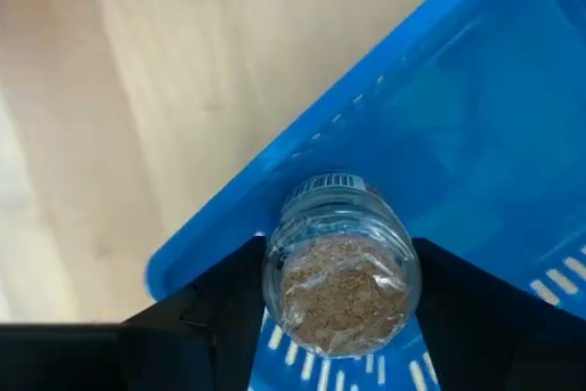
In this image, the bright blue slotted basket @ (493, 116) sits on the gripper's right.
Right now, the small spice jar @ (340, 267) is 1 inch from the gripper tips.
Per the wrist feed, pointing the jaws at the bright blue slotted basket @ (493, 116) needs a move up.
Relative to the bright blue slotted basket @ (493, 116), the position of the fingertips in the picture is lower.
